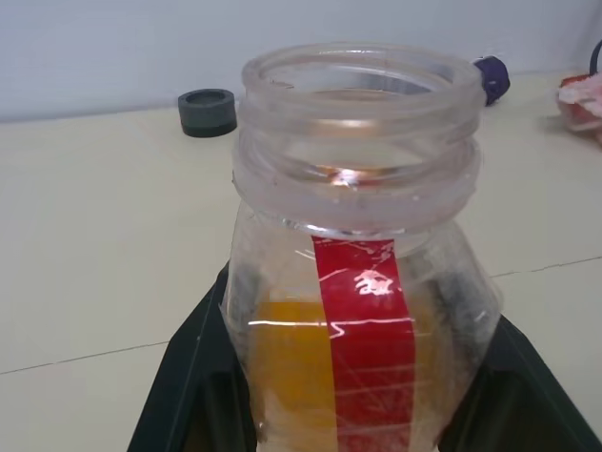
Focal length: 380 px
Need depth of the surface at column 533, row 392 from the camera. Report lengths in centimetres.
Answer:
6.2
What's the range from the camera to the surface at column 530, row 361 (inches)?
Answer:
2.6
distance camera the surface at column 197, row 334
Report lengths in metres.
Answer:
0.067
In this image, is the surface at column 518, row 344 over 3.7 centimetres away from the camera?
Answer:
yes
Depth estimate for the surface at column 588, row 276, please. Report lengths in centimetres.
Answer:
24.2
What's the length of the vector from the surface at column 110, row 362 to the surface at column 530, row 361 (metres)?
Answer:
0.202
